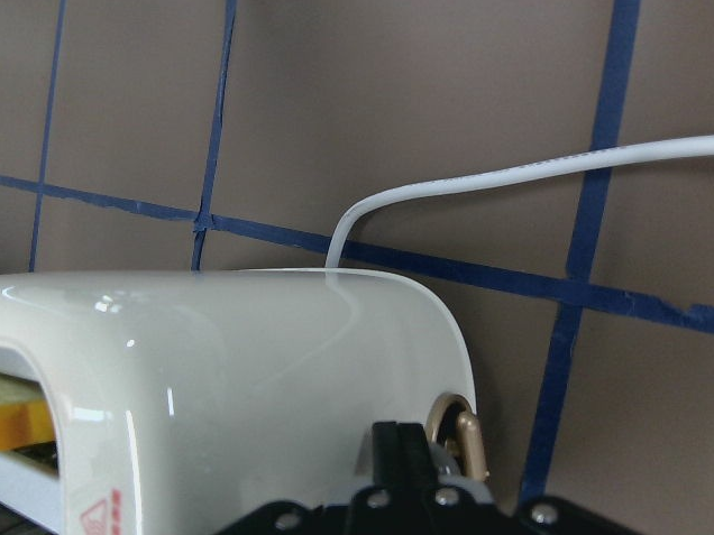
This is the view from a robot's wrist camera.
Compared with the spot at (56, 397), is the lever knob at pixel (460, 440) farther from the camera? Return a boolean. True
